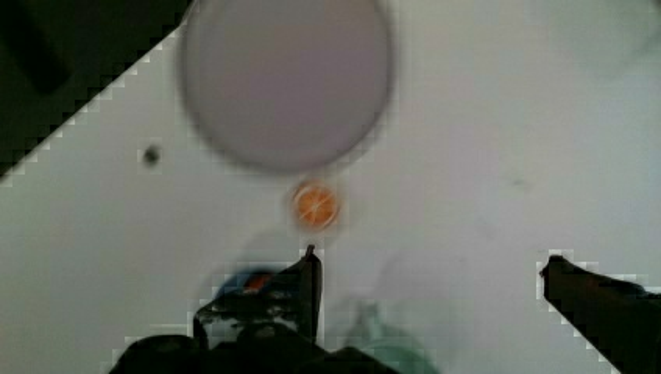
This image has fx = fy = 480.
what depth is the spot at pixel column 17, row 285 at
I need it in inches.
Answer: Estimated at 21.5 inches.
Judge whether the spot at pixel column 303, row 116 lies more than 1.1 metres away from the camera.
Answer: no
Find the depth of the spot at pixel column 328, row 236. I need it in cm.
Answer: Close to 55.2 centimetres.
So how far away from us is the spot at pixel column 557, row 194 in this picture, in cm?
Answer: 55.5 centimetres from the camera.
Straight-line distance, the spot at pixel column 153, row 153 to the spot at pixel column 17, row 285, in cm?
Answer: Close to 21.9 centimetres.
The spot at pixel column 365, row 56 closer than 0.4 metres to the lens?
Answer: no
